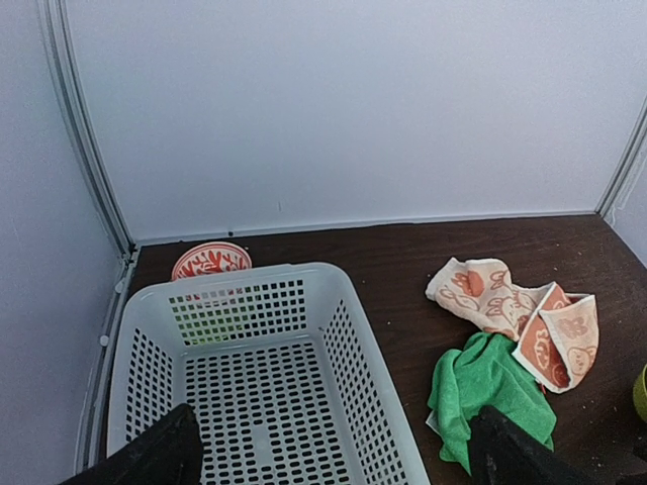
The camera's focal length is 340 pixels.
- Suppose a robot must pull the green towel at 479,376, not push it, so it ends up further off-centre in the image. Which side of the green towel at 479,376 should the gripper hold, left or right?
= right
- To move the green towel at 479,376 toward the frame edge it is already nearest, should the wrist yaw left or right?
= left
